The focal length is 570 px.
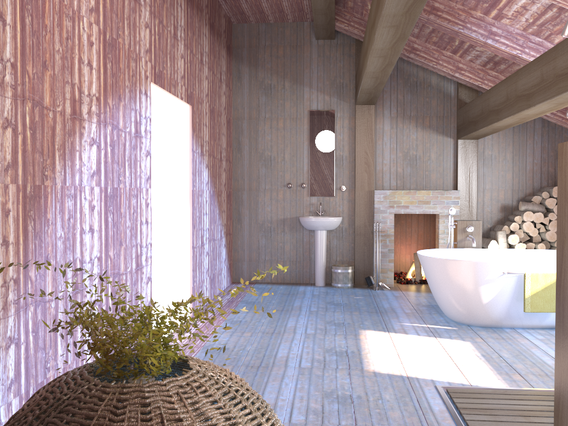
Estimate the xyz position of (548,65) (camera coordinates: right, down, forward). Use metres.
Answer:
(2.08, -1.16, 4.49)

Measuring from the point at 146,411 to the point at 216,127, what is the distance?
5780mm

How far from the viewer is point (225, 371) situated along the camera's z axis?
1693 millimetres

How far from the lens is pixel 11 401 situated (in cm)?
261

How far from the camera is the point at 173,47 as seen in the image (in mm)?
5146

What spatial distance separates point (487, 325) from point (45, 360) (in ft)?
12.9

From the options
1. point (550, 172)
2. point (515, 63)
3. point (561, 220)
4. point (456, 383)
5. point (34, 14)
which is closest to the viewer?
point (561, 220)

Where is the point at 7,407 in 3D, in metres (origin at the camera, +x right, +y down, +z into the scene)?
(-1.26, 0.89, 2.58)

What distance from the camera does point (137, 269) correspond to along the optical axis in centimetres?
424

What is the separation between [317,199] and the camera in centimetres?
792

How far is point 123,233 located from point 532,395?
2865mm

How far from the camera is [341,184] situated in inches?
311

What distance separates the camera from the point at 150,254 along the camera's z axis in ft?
14.9

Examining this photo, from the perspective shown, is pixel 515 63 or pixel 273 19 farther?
pixel 273 19

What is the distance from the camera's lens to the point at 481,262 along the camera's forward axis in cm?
510

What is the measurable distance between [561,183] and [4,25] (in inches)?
103

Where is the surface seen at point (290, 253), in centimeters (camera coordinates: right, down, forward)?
(9, 58, 798)

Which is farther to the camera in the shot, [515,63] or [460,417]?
[515,63]

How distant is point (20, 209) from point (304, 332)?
3.03m

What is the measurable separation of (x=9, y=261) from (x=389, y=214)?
5.72m

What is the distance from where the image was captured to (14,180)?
262 cm

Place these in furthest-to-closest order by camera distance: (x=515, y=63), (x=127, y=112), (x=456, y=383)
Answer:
(x=515, y=63) → (x=127, y=112) → (x=456, y=383)
